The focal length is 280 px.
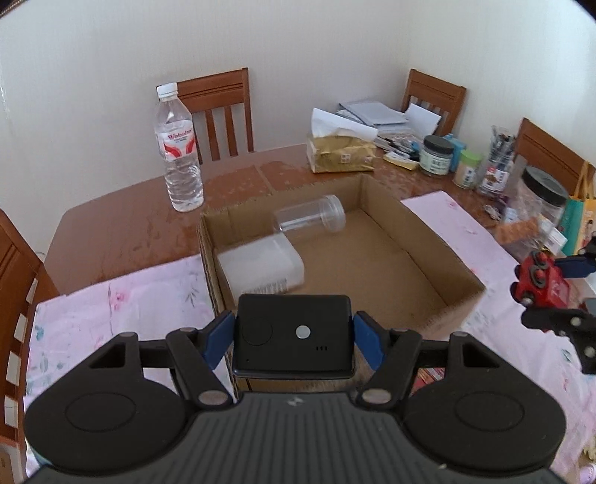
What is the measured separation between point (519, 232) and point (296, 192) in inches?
15.15

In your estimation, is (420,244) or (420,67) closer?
(420,244)

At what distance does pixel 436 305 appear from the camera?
0.295m

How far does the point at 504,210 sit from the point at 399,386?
481 millimetres

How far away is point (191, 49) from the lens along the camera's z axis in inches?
33.47

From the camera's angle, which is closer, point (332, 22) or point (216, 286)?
point (216, 286)

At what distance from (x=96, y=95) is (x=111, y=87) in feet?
0.242

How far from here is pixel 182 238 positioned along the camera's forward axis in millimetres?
409

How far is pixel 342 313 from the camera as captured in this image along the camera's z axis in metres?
0.145

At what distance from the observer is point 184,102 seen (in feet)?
3.101

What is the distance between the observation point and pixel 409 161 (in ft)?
1.885

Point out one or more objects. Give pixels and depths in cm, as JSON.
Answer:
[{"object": "cardboard box", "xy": [462, 277], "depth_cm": 25.9}]

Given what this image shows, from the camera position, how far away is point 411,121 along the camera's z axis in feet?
4.063

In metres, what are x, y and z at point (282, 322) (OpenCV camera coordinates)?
(-0.006, 0.038, 0.142)

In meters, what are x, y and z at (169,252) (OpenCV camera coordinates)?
(-0.188, 0.004, 0.387)

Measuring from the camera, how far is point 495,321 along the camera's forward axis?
0.936 feet

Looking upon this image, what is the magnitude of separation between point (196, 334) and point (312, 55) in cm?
135.2

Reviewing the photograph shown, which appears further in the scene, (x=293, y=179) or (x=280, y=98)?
(x=280, y=98)
